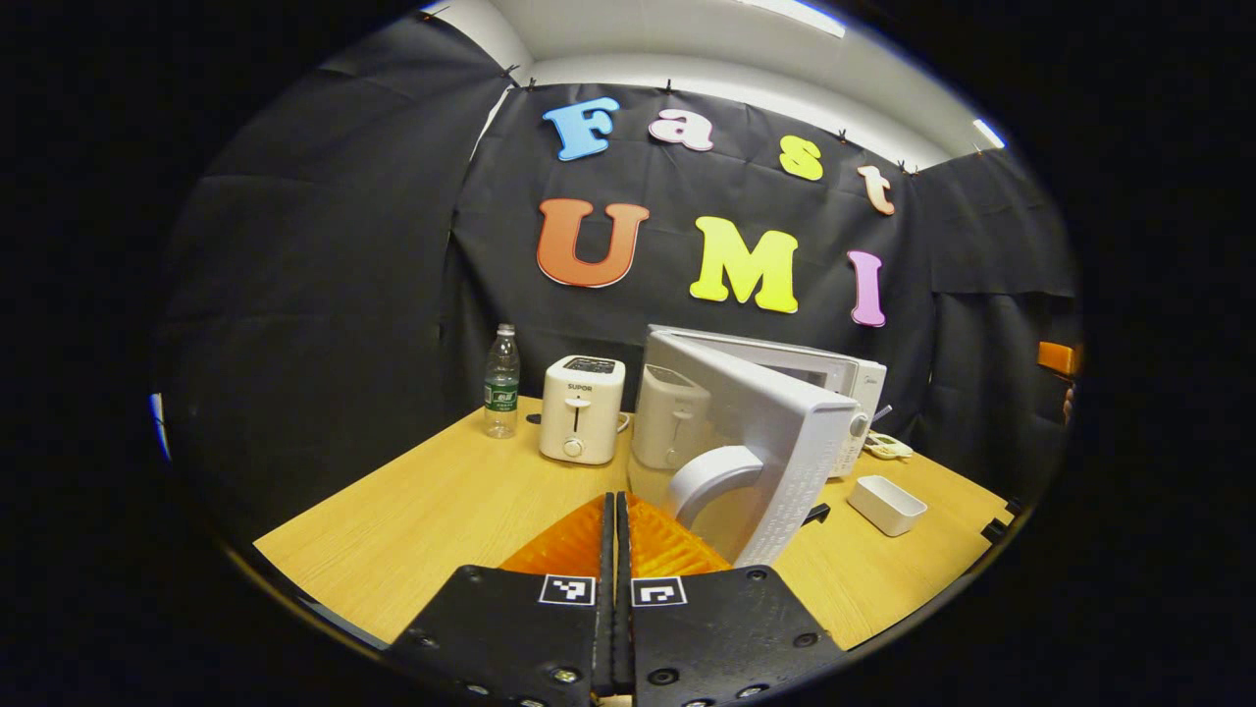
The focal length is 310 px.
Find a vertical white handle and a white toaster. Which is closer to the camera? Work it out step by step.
Vertical white handle: pixel (726, 467), depth ≈ 13.3 cm
White toaster: pixel (582, 396), depth ≈ 45.3 cm
Compare the depths: 13.3 < 45.3
Closer: vertical white handle
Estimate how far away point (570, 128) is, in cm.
79.7
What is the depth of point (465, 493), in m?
0.323
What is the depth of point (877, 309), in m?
0.840
